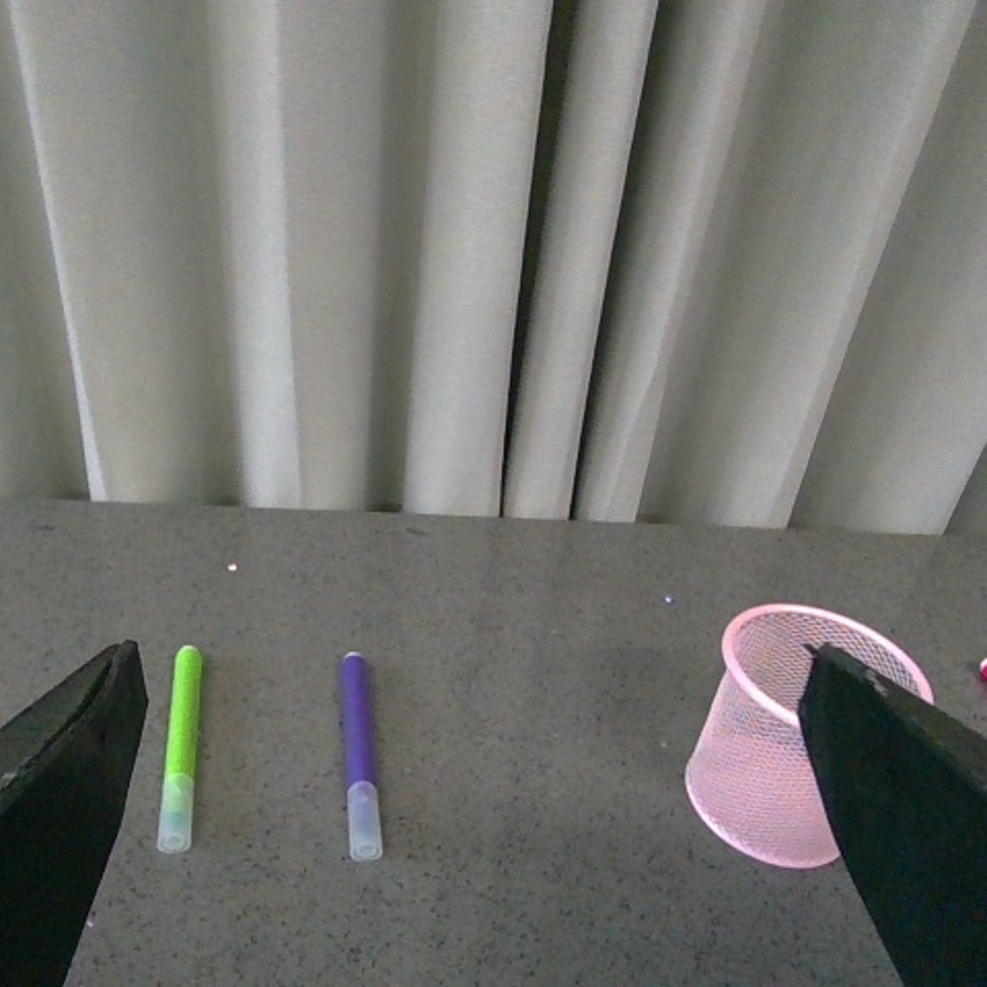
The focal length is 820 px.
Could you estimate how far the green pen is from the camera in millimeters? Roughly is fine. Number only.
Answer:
430
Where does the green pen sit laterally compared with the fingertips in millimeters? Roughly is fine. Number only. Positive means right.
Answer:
-118
